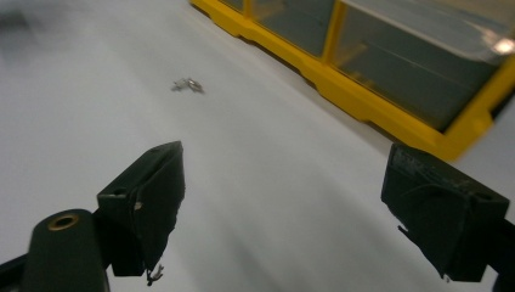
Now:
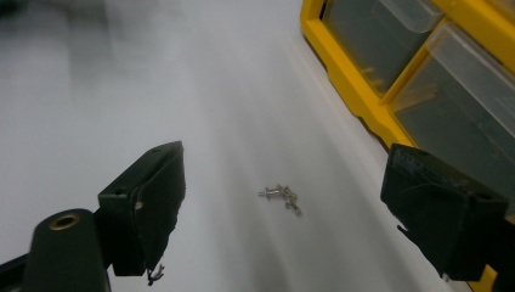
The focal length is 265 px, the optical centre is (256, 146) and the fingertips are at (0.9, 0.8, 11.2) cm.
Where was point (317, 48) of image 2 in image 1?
[200, 5]
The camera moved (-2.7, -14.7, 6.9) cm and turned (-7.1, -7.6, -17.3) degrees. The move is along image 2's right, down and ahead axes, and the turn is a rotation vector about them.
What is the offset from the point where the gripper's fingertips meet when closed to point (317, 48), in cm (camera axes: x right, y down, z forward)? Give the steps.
In image 1: (200, 5)
Lens distortion: small
Corrected for the turn = (200, 5) rotated by (7.1, 7.6, 17.3) degrees = (285, -44)
Parallax in y = -44 − 48 = -92 px
Pixels from centre = -44 − 146 = -190 px
Depth = (focal length × move down − pixels from centre × move ahead) ÷ parallax = (265 × (-14.7) − (-190) × 6.9) ÷ (-92) = (-3895.5 − (-1311)) ÷ (-92) = -2584.5 ÷ (-92) = 28.1 cm
Right of the camera ≈ 6.6 cm
Down from the camera ≈ -10.6 cm
Offset = (right, down, depth) − fingertips = (6.6, -10.6, 28.1) − (0.9, 0.8, 11.2) = (5.7, -11.4, 16.9) cm
Would closing now pinch that exact spot? no
